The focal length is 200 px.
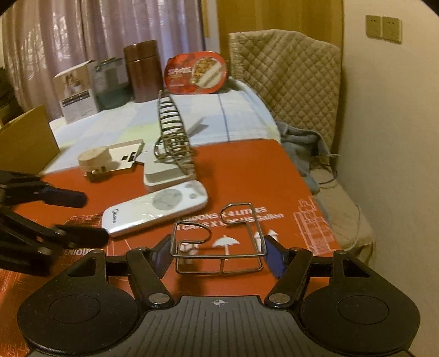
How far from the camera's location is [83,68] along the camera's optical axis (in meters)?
0.448

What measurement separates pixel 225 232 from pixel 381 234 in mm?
716

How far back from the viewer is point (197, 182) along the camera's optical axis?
0.223 m

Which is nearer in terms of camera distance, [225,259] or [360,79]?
[225,259]

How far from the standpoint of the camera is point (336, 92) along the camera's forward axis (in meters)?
0.617

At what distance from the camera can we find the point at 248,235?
0.184 m

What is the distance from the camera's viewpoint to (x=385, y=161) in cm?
52.3

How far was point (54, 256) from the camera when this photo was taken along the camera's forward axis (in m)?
0.100

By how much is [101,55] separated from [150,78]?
1.054m

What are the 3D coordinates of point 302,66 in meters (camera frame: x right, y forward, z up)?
(0.287, 0.571, 0.425)

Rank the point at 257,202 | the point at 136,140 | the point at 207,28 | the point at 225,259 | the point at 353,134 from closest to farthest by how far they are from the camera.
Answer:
the point at 225,259 < the point at 257,202 < the point at 136,140 < the point at 353,134 < the point at 207,28

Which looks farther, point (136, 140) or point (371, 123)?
point (371, 123)

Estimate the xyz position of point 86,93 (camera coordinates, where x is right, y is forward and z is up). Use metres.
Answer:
(-0.428, 0.505, 0.309)

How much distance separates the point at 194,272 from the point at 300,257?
100 millimetres

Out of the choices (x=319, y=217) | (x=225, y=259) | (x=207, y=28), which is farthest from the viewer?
(x=207, y=28)

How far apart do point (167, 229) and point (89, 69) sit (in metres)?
0.612

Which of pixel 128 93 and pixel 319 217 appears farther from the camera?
pixel 128 93

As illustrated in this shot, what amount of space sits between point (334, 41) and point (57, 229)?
944 millimetres

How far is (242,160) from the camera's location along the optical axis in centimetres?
27.9

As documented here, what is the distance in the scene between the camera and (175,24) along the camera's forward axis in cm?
105.8

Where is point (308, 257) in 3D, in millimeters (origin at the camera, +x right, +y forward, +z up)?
(40, 83, -30)

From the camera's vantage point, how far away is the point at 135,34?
1.044 meters

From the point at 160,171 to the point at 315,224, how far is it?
0.571 feet
